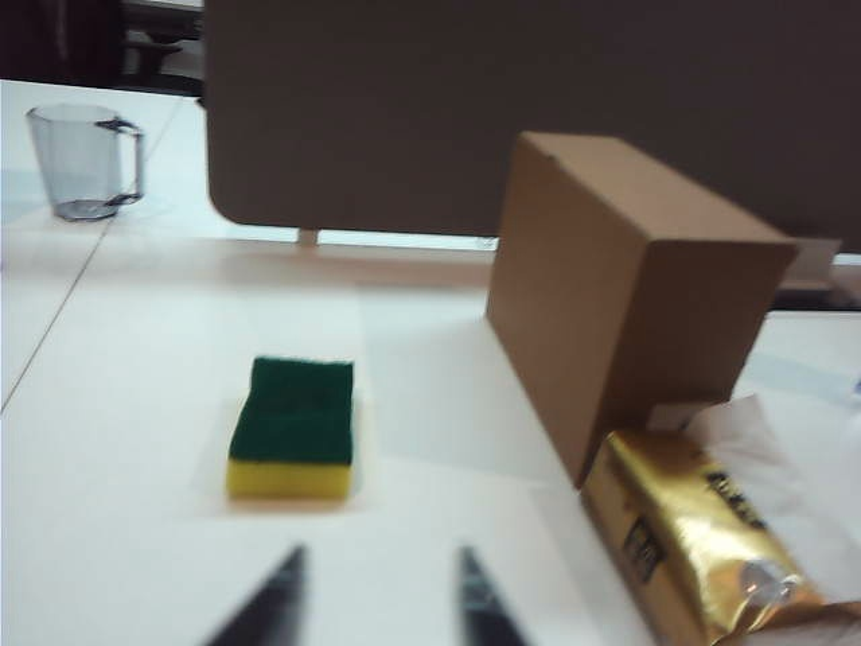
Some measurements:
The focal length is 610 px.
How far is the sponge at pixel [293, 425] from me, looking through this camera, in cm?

37.3 centimeters.

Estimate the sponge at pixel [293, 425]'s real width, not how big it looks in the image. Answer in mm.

68 millimeters.

